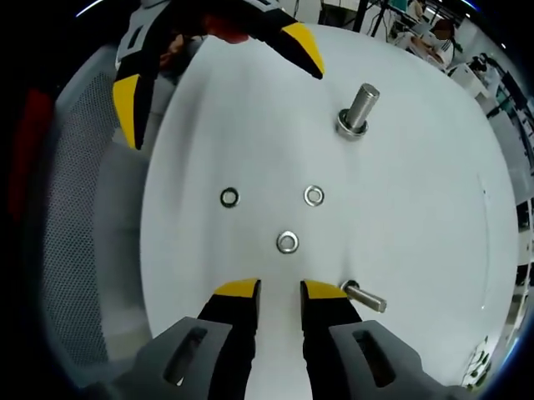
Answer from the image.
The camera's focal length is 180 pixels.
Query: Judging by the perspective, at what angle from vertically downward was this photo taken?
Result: Approximately 15°
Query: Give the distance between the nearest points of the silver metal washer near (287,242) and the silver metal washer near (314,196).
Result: Approximately 3.0 centimeters
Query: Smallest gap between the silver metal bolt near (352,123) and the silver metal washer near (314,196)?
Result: Approximately 6.4 centimeters
